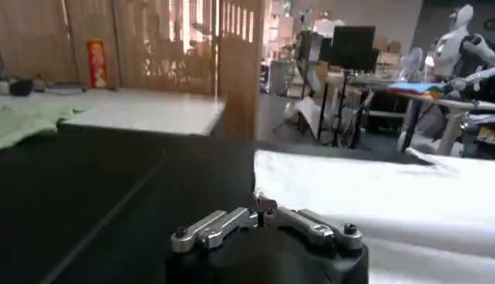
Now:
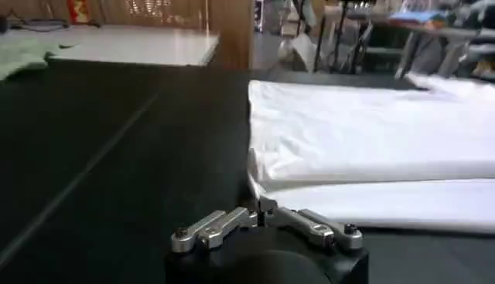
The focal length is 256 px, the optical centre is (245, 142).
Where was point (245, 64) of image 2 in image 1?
[250, 126]
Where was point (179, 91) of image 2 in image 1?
[181, 163]
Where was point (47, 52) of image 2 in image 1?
[60, 118]
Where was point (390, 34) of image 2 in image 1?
[391, 98]
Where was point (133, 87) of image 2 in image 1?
[135, 157]
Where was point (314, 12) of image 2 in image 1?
[317, 78]
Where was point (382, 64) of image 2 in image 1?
[386, 126]
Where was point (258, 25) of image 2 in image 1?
[265, 87]
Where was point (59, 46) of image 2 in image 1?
[73, 111]
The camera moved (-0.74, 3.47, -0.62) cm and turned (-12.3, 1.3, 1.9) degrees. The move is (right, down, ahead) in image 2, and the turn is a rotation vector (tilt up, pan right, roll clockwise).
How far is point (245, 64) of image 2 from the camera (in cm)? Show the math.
Same point in image 1: (250, 126)
Lens distortion: small
Without the rotation = (250, 126) rotated by (12.3, -1.3, -1.9) degrees = (243, 69)
Disparity in y = 69 - 64 = 5 px, too small to triangulate
Depth by eye: about 103.7 cm
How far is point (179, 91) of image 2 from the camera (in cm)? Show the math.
Same point in image 1: (181, 163)
Lens distortion: small
Without the rotation = (181, 163) rotated by (12.3, -1.3, -1.9) degrees = (174, 110)
Disparity in y = 110 - 91 = 19 px
Pixels from centre = 110 - 142 = -32 px
Depth = (focal length * move down - pixels from centre * move ahead) / disparity = (256 * 3.47 - (-32) * (-0.62)) / 19 = (888.32 - 19.84) / 19 = 868.48 / 19 = 45.7 cm
